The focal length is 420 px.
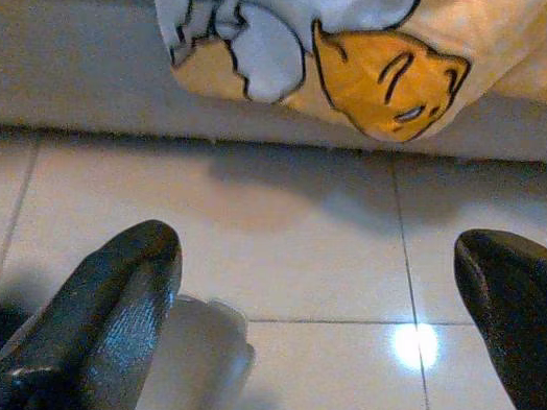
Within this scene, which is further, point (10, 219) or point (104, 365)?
point (10, 219)

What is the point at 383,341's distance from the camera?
586 mm

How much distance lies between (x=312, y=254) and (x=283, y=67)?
0.288 meters

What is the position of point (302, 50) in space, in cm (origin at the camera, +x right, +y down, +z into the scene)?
(2.9, -15.8, 43.1)

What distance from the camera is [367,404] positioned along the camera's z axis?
547 mm

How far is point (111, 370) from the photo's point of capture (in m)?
0.067

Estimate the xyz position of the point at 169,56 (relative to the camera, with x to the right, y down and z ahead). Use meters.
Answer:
(-0.118, -0.169, 0.484)

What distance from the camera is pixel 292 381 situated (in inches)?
21.66

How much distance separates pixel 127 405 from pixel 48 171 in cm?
65.3

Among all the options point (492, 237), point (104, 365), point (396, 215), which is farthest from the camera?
point (396, 215)

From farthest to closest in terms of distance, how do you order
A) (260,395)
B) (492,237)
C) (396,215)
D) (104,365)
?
(396,215) > (260,395) > (492,237) > (104,365)

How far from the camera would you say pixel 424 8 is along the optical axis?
349 millimetres

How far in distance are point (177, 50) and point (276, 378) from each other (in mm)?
419

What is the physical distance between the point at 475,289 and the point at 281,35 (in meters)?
0.381

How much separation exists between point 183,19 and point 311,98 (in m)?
0.162

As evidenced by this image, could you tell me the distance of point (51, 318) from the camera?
0.213 ft

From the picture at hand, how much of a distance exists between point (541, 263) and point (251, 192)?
595 mm

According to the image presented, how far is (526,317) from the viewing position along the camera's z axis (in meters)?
0.075

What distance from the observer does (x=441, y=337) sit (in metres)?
0.602

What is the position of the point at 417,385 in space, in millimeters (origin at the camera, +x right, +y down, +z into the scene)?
(193, 243, 566)

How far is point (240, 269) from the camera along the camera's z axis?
614mm

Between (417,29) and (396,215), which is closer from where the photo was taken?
(417,29)

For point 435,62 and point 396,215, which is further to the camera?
point 396,215
